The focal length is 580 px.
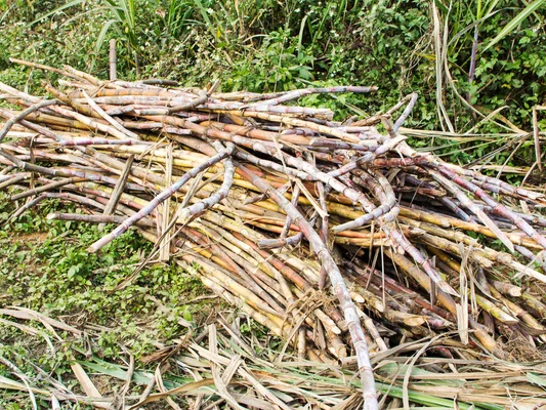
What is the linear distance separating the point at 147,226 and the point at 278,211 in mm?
807

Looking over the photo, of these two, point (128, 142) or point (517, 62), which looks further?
point (517, 62)

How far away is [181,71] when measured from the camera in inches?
191

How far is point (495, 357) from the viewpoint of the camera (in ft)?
7.74

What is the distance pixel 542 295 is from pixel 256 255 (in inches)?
57.4

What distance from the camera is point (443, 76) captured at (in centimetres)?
418

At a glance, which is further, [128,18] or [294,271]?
[128,18]

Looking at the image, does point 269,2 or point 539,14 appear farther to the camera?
point 269,2

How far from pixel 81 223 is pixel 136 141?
2.03ft

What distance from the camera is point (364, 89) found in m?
3.40

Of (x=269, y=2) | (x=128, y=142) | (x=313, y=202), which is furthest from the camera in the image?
(x=269, y=2)

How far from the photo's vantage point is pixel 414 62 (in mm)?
4298

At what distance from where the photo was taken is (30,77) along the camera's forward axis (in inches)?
176

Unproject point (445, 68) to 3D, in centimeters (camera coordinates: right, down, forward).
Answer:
(120, -95, 403)

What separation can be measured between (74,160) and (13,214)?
0.48m

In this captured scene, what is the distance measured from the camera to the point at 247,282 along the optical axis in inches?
115

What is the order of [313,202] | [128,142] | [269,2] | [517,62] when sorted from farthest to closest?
1. [269,2]
2. [517,62]
3. [128,142]
4. [313,202]

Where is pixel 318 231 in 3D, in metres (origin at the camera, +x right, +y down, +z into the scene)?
(0.22, 0.13, 2.77)

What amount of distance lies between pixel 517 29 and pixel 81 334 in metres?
3.47

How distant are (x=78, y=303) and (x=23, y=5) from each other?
4.24 meters

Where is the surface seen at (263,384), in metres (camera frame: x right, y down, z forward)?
(-0.04, 0.75, 2.39)

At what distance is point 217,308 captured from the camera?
292 centimetres

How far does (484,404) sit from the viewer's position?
2.10 m
